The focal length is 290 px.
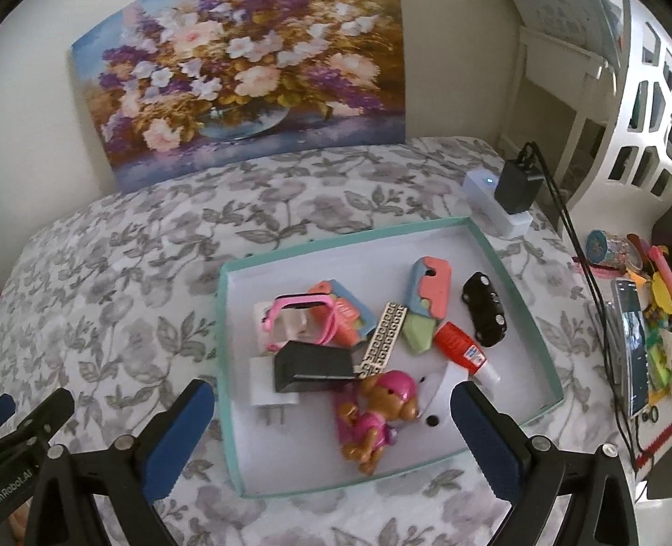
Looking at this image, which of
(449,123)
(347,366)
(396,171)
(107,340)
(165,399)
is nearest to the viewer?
(347,366)

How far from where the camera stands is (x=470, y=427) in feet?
0.269

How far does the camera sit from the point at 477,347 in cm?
22.5

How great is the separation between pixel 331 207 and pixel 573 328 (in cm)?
34.5

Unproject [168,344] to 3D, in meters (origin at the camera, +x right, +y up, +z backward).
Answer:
(-0.185, -0.075, -0.269)

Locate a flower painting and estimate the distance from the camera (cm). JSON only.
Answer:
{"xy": [249, 72], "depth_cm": 36.7}

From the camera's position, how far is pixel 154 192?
0.460m

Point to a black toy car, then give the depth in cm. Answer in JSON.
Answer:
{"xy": [484, 310], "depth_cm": 24.2}

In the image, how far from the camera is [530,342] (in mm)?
232

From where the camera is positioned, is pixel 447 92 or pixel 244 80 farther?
pixel 447 92

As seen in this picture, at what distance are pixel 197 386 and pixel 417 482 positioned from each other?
0.195 metres

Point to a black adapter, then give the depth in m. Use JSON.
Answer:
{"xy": [517, 186], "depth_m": 0.286}

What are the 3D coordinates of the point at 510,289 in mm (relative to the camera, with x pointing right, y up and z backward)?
(182, -14, -258)

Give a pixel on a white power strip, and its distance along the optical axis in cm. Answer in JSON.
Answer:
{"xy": [482, 191], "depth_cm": 34.9}

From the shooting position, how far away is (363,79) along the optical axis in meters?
0.391

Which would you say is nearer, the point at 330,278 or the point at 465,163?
the point at 330,278

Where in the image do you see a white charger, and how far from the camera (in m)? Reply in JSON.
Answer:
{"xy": [268, 388], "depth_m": 0.210}

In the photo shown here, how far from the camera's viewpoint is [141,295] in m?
0.313

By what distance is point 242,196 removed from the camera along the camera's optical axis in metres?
0.408

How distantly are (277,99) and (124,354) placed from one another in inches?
17.26

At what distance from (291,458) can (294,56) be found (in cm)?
52.5

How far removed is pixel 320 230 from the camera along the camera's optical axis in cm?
35.0

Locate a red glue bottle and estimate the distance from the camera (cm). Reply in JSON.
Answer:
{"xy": [462, 350], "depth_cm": 22.5}
